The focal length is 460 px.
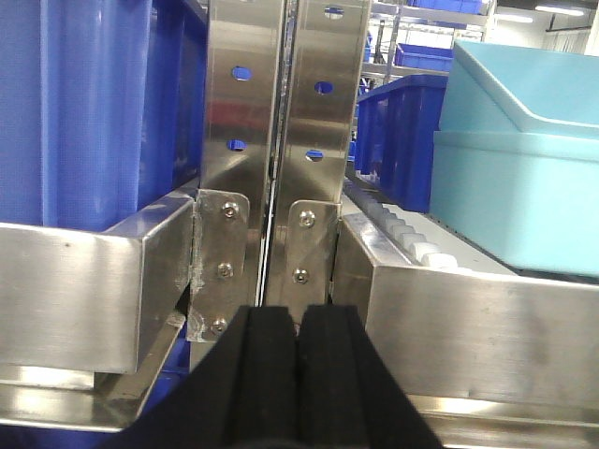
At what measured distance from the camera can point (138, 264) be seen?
222 mm

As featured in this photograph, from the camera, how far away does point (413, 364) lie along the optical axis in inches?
9.40

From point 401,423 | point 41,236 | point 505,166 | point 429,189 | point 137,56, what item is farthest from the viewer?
point 429,189

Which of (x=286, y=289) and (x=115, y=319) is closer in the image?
(x=115, y=319)

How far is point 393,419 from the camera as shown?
7.4 cm

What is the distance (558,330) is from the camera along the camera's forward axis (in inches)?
9.34

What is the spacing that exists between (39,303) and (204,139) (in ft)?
0.464

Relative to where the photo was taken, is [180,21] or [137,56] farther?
[180,21]

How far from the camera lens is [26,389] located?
24.2cm

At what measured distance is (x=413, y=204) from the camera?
594mm

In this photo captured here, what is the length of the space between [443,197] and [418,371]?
0.306m

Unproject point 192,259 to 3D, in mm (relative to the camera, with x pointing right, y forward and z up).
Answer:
(-72, 342, -41)

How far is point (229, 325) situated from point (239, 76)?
8.83 inches

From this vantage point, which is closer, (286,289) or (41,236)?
(41,236)

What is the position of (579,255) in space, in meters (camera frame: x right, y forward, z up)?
(0.218, 0.350, -0.039)

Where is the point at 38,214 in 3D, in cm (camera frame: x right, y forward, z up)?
(-13.5, 25.2, -0.6)

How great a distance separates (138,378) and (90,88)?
0.550 ft

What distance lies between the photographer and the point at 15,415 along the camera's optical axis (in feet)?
0.773

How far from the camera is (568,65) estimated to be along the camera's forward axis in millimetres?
544

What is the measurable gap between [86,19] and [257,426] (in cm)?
22.8

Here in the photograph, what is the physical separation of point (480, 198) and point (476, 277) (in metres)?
0.204

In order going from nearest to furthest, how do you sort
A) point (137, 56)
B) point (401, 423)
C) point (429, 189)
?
point (401, 423), point (137, 56), point (429, 189)

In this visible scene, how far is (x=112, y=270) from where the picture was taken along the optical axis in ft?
0.711
